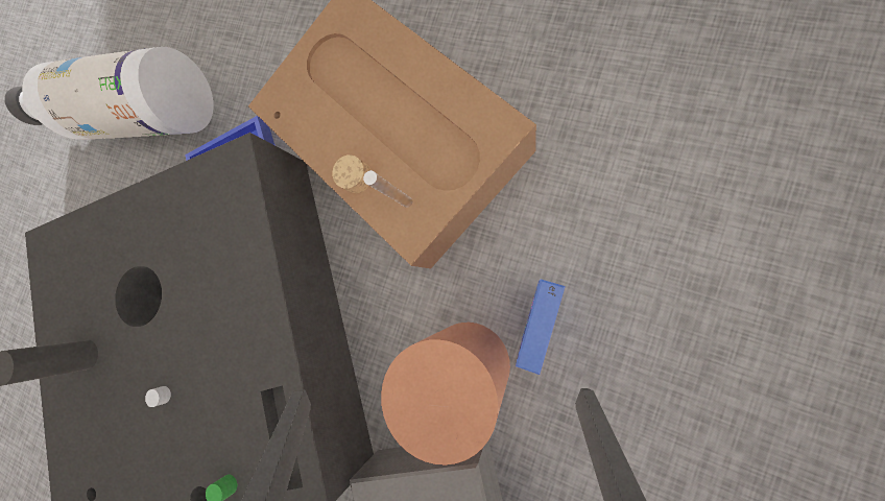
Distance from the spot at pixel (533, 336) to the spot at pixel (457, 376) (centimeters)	3.6cm
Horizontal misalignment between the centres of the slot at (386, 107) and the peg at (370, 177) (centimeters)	5.8cm
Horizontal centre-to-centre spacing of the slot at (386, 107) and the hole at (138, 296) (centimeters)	18.9cm
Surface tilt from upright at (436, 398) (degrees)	90°
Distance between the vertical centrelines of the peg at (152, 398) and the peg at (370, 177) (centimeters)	18.0cm
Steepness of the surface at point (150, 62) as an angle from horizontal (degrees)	90°
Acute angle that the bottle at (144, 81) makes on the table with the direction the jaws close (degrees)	3°
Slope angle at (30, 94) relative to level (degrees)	17°
